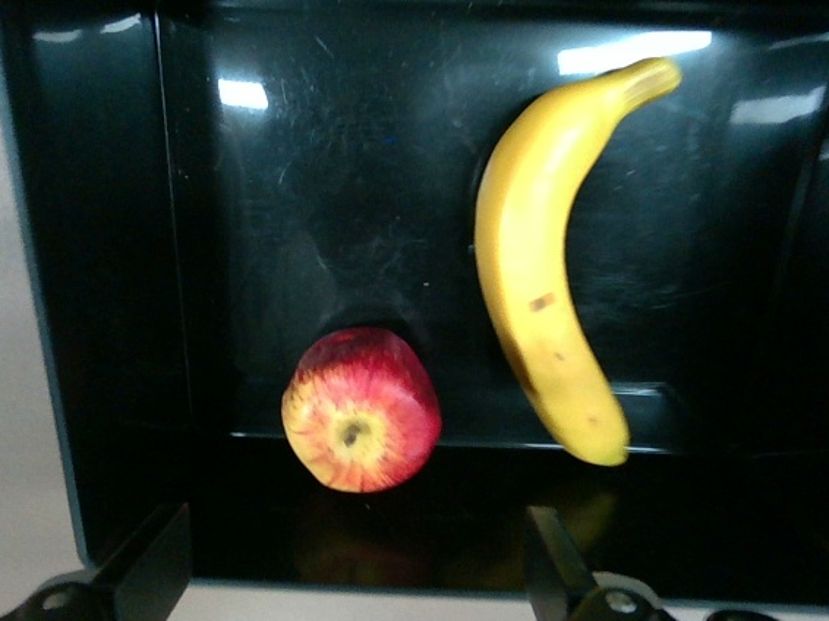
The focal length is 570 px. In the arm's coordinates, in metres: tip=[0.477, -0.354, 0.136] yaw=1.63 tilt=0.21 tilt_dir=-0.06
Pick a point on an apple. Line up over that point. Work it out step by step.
Apple: at (359, 429)
Going straight down, the gripper lands at: (372, 416)
Offset right in the picture ≈ -0.006 m
Offset up in the picture ≈ -0.006 m
Picture right, in the arm's axes = (cos(yaw), sin(yaw)) = (cos(1.63), sin(1.63)) = (-0.059, 0.998)
Picture up, in the arm's axes = (-sin(yaw), cos(yaw)) = (-0.998, -0.059)
Move = offset right × picture right + offset up × picture up = -0.006 × (-0.059, 0.998) + (-0.006) × (-0.998, -0.059) = (0.006, -0.006) m
Target = tip + move = (0.477, -0.354) + (0.006, -0.006) = (0.483, -0.360) m
Distance to move = √(0.006² + (-0.006)²) = 0.008 m
Lined up already (within 0.02 m)? 0.008 < 0.02, so yes
